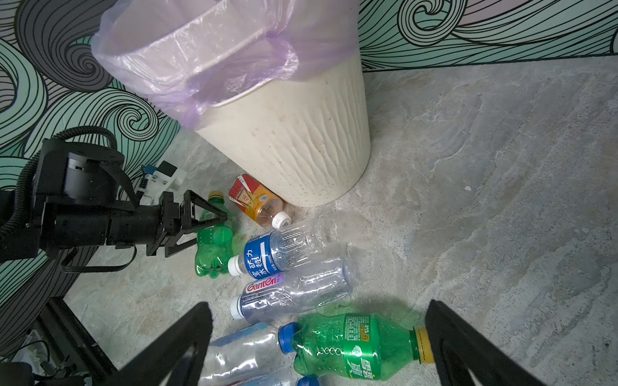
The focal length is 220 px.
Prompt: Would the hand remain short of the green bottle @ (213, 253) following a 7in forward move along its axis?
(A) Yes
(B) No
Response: (A)

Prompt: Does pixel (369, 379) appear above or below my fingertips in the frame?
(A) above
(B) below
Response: (B)

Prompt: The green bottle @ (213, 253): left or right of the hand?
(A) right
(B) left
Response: (B)

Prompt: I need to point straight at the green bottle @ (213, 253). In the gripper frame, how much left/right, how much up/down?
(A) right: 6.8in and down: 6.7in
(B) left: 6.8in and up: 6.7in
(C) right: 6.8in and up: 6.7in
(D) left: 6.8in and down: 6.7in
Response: (D)

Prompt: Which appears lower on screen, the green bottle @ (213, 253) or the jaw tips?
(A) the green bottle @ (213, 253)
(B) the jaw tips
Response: (B)

